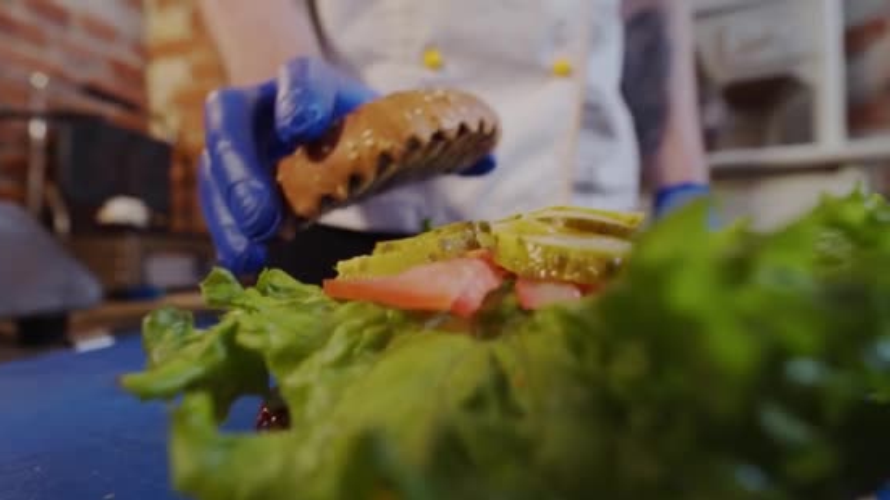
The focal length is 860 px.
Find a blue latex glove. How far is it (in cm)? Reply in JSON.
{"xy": [262, 145], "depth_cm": 45.4}
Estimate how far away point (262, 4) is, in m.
0.500
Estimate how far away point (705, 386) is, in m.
0.170
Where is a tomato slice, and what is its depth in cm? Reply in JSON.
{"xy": [427, 286], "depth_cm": 24.5}
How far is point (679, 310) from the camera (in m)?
0.166
